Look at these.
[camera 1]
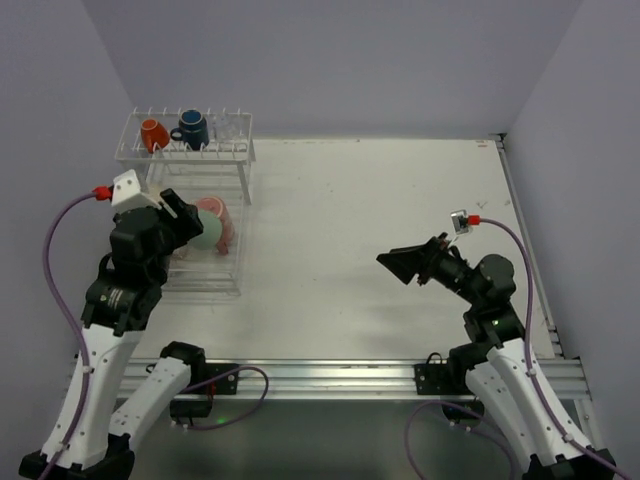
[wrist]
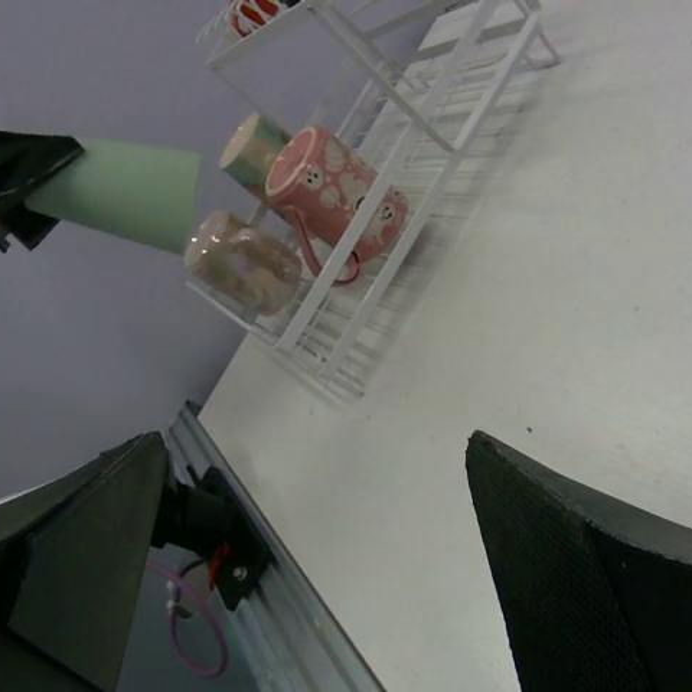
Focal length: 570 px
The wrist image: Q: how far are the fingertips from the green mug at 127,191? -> 13.8 inches
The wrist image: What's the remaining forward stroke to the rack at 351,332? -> 10.6 inches
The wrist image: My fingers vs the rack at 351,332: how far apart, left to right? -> Right: 1.2 inches
